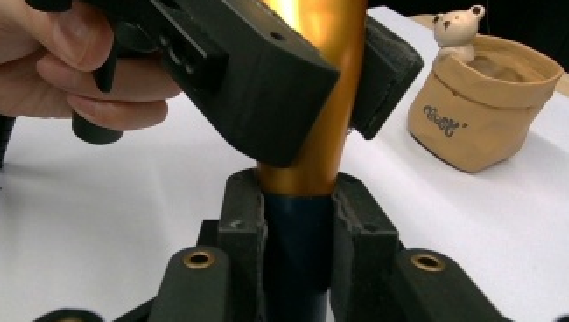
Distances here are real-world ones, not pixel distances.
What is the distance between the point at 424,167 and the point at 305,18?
25.4cm

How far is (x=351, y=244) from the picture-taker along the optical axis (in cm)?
7.1

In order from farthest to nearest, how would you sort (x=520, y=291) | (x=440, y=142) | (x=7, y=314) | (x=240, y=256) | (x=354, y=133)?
(x=354, y=133), (x=440, y=142), (x=520, y=291), (x=7, y=314), (x=240, y=256)

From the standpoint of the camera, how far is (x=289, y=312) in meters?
0.082

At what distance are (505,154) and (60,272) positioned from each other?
1.033ft

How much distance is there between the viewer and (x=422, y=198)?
0.906 ft

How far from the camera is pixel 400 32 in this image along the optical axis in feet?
1.644

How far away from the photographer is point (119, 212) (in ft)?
0.833

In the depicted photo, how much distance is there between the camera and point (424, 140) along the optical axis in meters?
0.312

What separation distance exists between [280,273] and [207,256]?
0.023m

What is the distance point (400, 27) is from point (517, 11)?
3.503 ft

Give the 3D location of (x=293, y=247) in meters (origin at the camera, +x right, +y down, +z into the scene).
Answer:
(0.002, 0.019, 0.081)

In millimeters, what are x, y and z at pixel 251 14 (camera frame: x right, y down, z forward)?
(-6, -27, 70)

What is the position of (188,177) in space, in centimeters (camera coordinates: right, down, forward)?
(-7.3, 1.3, 28.4)

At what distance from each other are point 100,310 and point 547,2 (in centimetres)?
155.5

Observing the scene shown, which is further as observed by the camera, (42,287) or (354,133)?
(354,133)

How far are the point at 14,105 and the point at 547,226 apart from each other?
31.9cm

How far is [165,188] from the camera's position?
27.4 cm

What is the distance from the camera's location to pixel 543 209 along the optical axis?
273 millimetres

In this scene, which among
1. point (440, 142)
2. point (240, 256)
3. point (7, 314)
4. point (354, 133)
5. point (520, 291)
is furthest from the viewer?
point (354, 133)

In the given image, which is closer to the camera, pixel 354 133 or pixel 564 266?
pixel 564 266

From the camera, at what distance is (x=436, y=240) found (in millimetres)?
248

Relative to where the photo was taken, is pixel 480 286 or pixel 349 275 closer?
pixel 349 275
